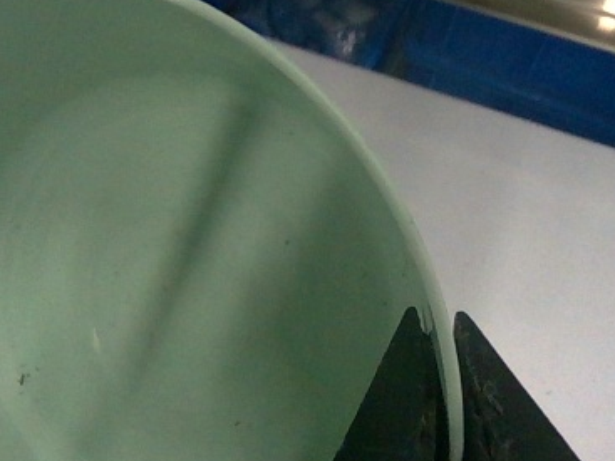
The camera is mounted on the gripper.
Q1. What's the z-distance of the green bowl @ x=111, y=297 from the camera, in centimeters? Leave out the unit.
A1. 14.9

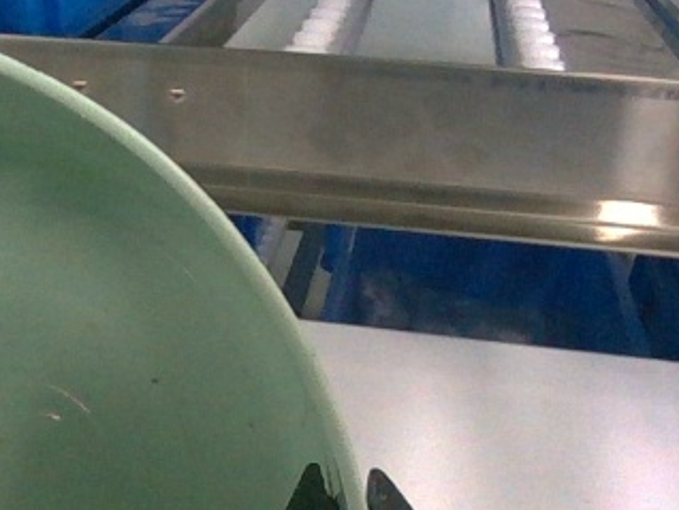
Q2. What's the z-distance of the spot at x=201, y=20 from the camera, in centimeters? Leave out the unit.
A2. 55.1

